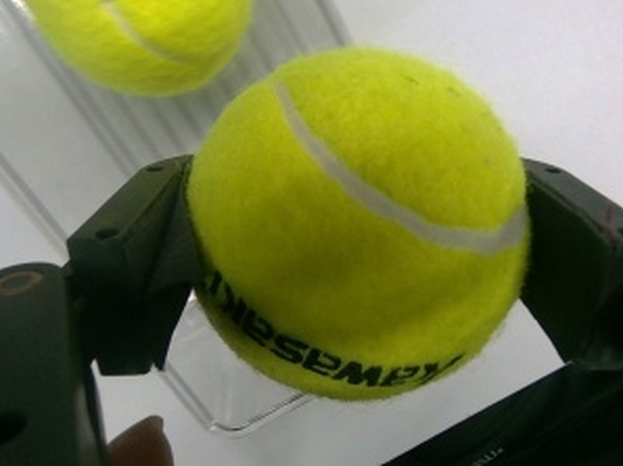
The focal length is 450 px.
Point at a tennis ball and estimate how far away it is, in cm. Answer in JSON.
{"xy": [358, 178], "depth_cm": 7.4}
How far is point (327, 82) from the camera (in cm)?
8.2
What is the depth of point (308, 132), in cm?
7.7
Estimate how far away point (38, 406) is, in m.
0.050
